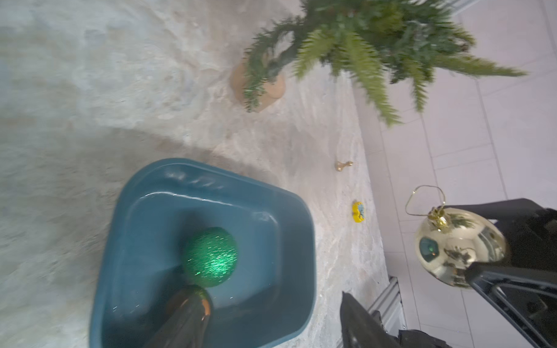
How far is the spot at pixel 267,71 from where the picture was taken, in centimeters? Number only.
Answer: 29.3
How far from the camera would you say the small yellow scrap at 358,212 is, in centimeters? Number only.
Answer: 54.1
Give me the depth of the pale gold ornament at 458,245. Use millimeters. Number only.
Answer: 166
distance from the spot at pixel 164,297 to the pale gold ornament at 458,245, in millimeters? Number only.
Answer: 269
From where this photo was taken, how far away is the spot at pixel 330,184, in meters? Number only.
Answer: 0.489
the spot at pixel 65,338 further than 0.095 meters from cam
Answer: yes
